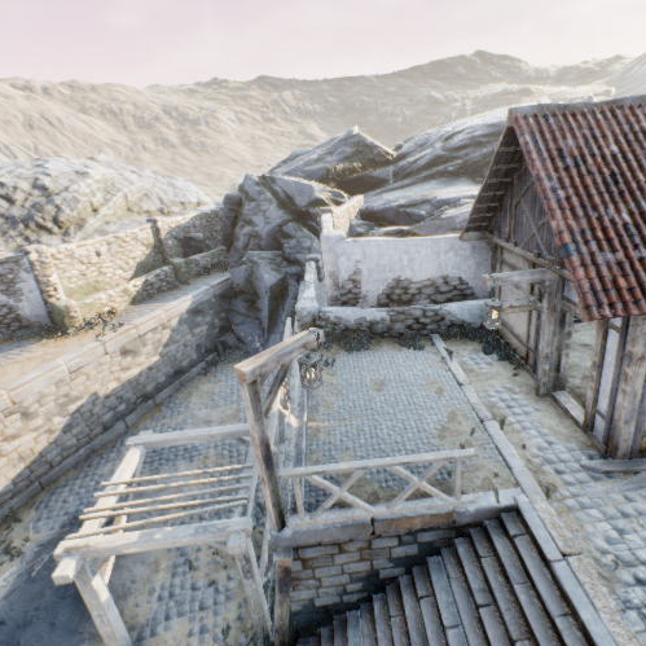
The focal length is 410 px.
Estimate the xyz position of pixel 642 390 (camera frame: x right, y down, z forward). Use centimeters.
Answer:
(530, 111, 651)

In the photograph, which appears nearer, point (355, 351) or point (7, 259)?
point (355, 351)

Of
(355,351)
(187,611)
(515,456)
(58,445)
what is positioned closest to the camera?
(515,456)

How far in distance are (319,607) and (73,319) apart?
13927mm

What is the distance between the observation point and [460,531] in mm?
7006

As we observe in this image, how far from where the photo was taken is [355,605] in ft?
25.1

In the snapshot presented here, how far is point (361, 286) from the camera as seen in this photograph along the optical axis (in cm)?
1287

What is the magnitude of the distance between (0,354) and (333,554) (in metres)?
14.3

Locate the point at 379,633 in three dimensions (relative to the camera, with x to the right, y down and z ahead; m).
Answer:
(0.96, 5.11, 6.94)

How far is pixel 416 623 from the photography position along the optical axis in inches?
261

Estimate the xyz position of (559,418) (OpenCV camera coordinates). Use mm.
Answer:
(4967, 1996, 8377)

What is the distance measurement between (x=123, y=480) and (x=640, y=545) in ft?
29.7

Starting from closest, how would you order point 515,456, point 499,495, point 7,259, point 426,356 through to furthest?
1. point 499,495
2. point 515,456
3. point 426,356
4. point 7,259

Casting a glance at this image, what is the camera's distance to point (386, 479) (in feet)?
24.7

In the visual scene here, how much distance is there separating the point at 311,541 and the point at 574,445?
16.9 ft

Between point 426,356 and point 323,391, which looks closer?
point 323,391

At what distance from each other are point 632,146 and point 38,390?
16237mm

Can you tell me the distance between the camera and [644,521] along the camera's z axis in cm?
603

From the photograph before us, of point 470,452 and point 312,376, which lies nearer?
point 470,452

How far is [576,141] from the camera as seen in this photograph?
711cm

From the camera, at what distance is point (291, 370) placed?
1127cm

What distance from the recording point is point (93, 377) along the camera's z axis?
14.9 metres

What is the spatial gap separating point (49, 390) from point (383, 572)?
456 inches
